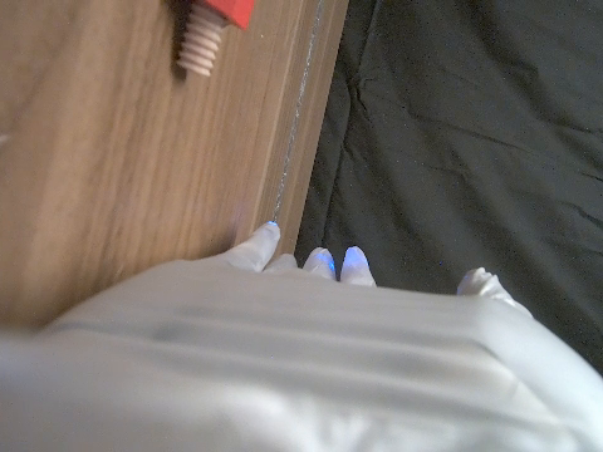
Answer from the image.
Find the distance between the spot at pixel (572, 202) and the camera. 549 mm
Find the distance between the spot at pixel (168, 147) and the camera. 120 mm
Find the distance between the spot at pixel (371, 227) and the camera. 577 mm
